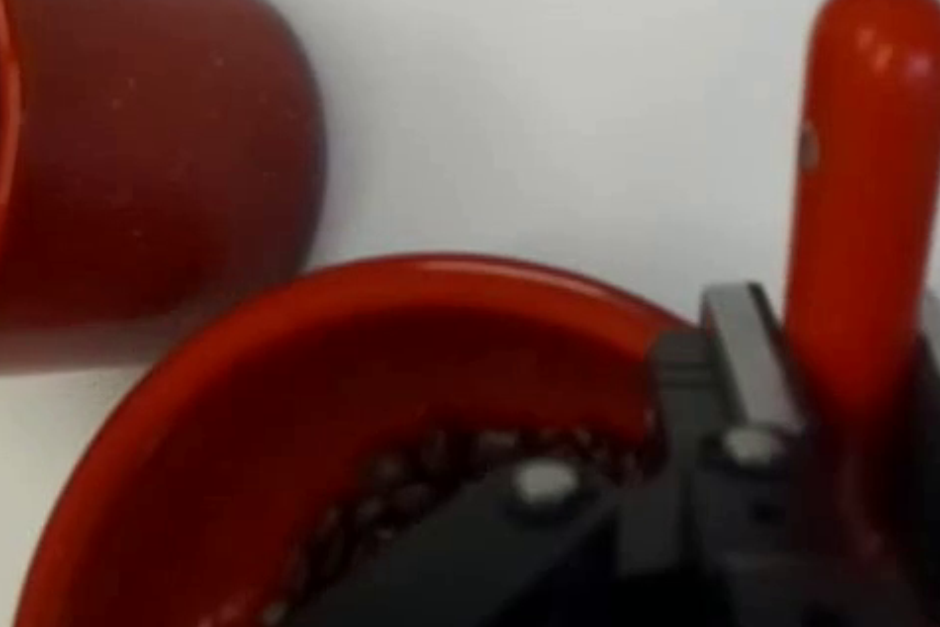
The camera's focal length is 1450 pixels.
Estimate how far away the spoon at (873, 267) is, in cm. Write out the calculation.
True span ≈ 1.3 cm
Edge pixels: (791, 259), (925, 273)
Span in the image = √((925 − 791)² + (273 − 259)²) = 135 px
Distance = focal length × true span ÷ span in the image = 1450 × 1.3 ÷ 135 = 14.0 cm
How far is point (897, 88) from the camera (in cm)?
13.5
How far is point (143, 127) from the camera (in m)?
0.233
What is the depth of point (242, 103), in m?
0.257
